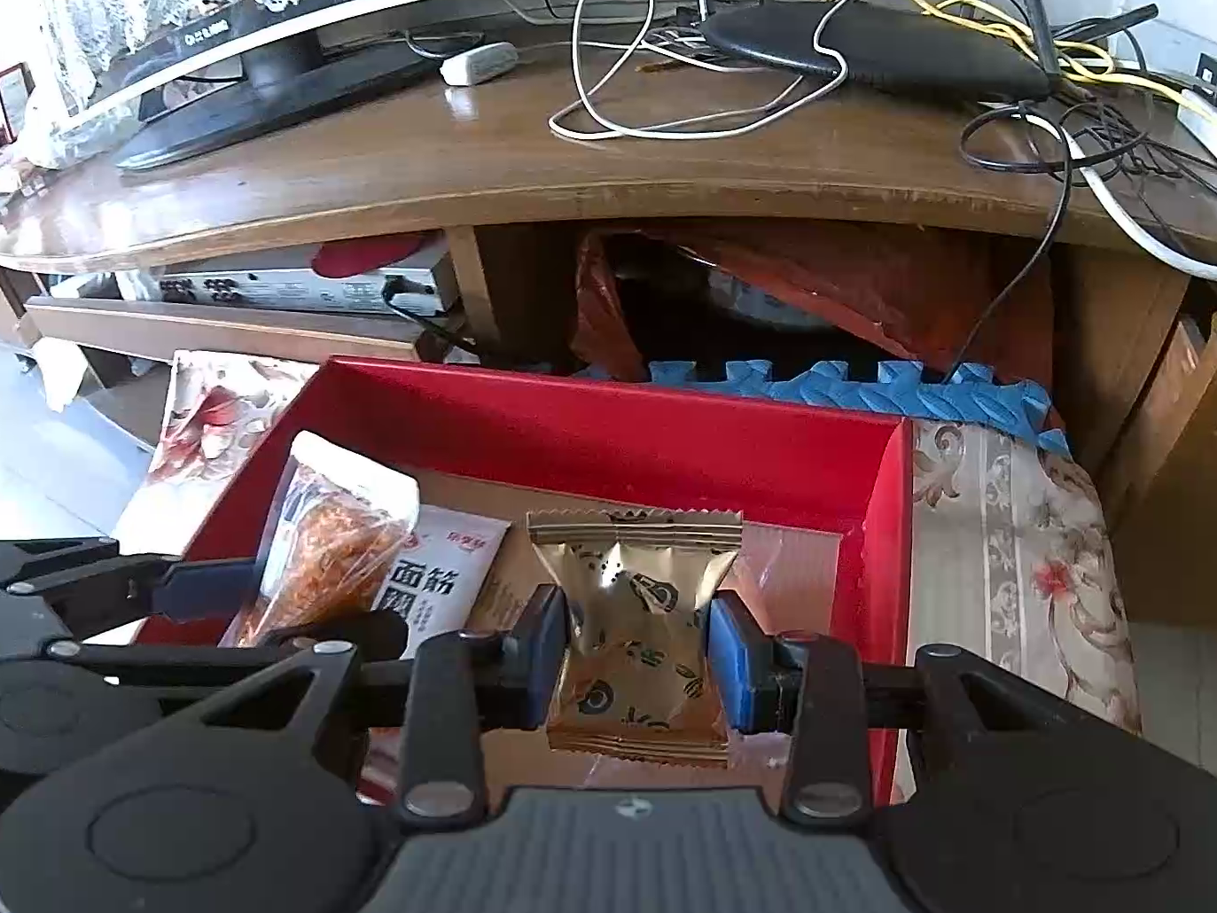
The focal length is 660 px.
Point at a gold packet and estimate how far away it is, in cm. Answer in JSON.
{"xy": [638, 576], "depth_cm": 14.4}
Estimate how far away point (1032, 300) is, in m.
0.410
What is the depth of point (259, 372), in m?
0.406
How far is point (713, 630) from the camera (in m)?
0.128
